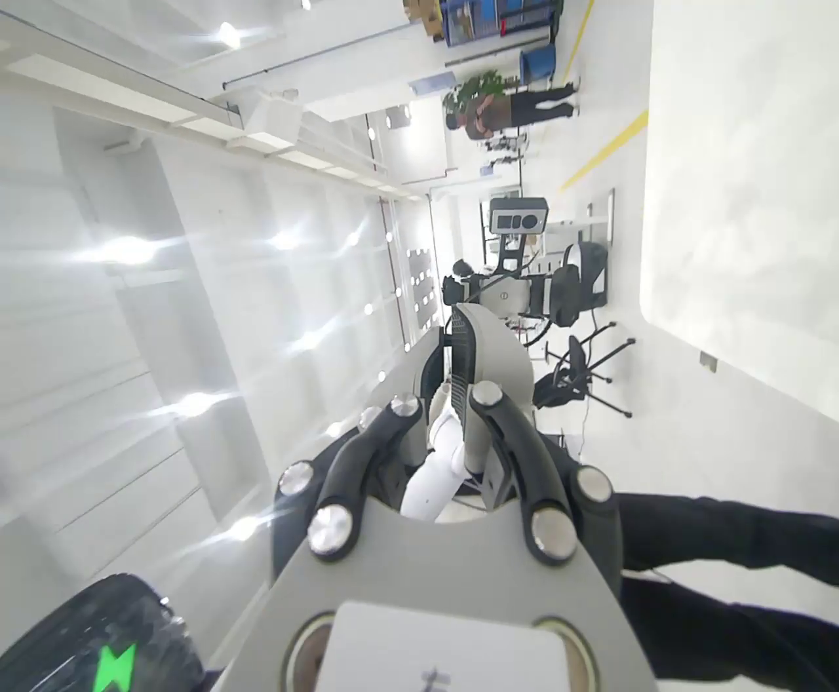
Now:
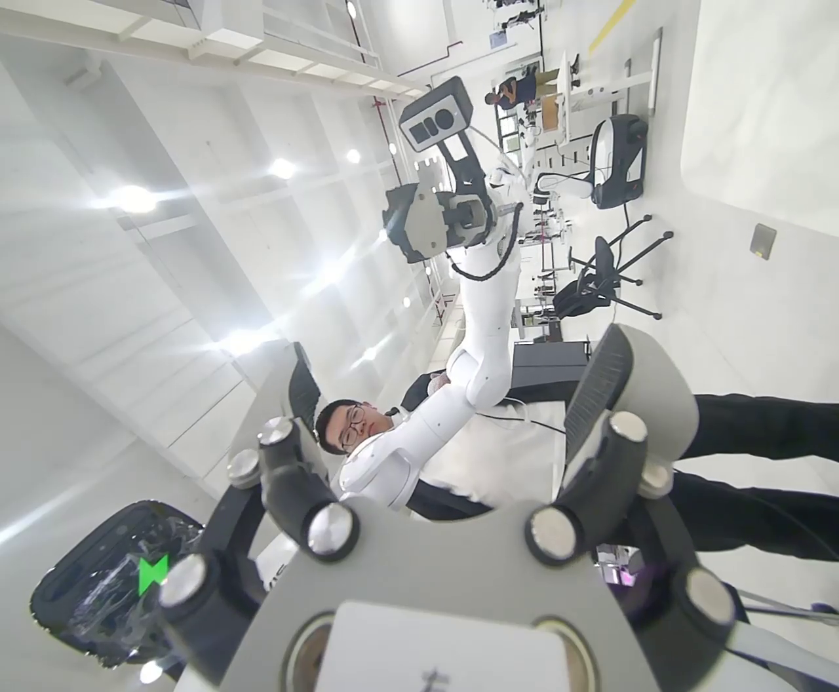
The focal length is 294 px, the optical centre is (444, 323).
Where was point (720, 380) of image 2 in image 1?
[690, 484]
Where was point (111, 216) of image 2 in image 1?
[100, 263]
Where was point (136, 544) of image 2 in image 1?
[102, 629]
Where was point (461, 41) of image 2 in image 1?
[457, 168]
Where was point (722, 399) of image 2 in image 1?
[695, 502]
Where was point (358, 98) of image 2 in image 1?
[365, 195]
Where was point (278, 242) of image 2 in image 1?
[263, 304]
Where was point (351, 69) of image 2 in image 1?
[364, 174]
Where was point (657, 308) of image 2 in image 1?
[627, 407]
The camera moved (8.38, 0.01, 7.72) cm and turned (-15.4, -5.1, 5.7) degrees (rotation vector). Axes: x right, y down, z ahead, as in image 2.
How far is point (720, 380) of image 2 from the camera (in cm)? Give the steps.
Same point in image 1: (690, 484)
Lens distortion: small
With the camera's turn undone = (690, 484) rotated by (15.4, 5.1, -5.7) degrees = (722, 376)
Disparity in y = 376 - 380 = -4 px, too small to triangulate
Depth by eye ≈ 157.0 cm
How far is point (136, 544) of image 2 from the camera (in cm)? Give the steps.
Same point in image 1: (102, 629)
Lens distortion: too large to triangulate
Depth by eye ≈ 43.3 cm
